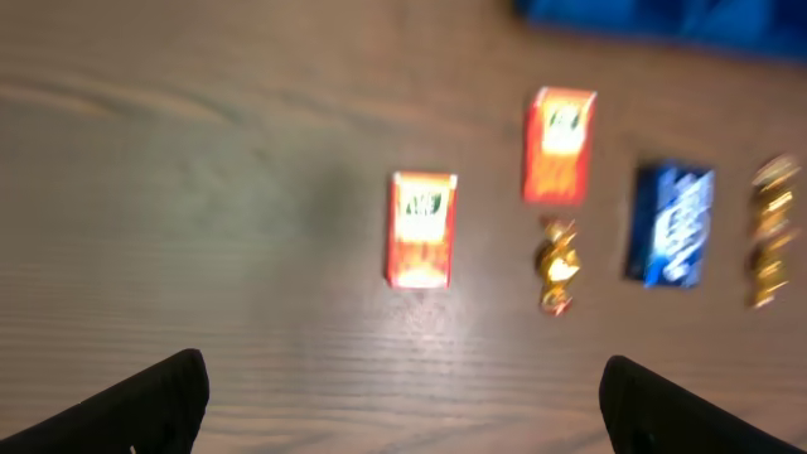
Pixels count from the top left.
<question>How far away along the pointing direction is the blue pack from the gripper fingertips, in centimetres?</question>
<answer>15.6</answer>
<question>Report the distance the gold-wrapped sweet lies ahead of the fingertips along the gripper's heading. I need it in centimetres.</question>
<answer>15.0</answer>
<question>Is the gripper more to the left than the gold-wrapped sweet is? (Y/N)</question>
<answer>Y</answer>
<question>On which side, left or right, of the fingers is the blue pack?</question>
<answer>right</answer>
